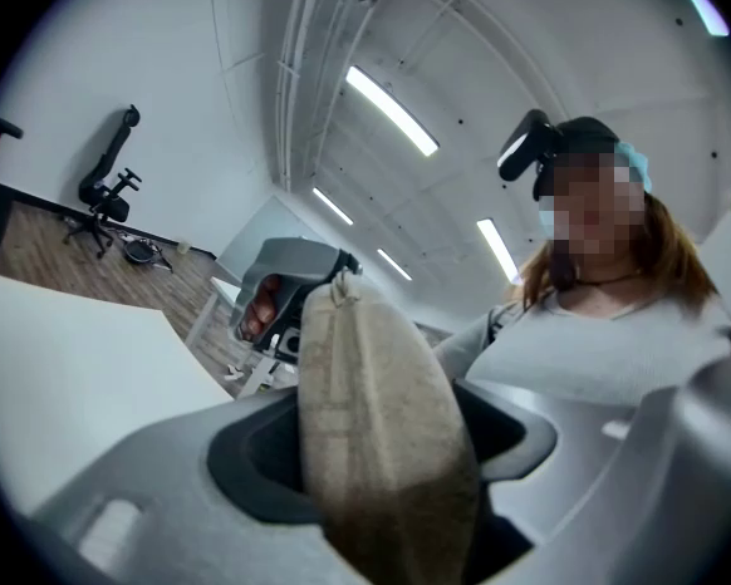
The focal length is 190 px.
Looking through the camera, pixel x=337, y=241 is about 4.995 m away.
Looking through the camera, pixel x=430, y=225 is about 3.682 m away.
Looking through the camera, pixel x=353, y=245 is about 5.160 m away.
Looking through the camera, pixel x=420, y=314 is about 5.334 m away.
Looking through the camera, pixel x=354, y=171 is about 3.655 m away.
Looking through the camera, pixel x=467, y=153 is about 1.869 m away.
